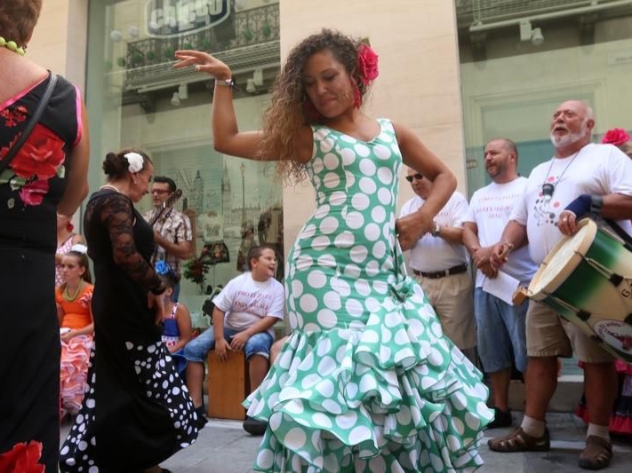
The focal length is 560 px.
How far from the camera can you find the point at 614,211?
3.19 meters

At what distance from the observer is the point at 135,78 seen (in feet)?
25.5

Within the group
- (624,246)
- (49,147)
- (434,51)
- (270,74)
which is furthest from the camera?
(270,74)

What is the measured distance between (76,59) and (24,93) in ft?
22.1

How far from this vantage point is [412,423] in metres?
1.78

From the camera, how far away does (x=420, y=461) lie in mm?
1919

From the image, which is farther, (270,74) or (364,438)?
(270,74)

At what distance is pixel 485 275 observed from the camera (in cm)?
405

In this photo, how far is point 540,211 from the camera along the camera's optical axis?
356cm

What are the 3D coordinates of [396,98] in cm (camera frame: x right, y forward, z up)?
(78, 542, 133)

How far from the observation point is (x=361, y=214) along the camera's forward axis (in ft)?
6.82

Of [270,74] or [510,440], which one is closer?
[510,440]

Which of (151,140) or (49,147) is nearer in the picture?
(49,147)

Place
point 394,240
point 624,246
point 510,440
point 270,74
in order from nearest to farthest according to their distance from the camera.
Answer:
point 394,240, point 624,246, point 510,440, point 270,74

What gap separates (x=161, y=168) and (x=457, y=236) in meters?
4.53

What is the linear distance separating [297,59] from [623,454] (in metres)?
2.98

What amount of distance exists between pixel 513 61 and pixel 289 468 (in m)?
5.20

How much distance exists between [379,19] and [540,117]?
1.88m

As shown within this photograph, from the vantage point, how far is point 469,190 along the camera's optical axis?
5.42 m

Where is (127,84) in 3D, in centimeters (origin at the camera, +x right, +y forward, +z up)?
(-263, 780, 212)

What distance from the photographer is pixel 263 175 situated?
6.75 metres

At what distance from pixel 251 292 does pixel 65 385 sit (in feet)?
5.93

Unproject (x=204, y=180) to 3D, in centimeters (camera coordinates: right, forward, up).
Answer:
(-143, 715, 71)
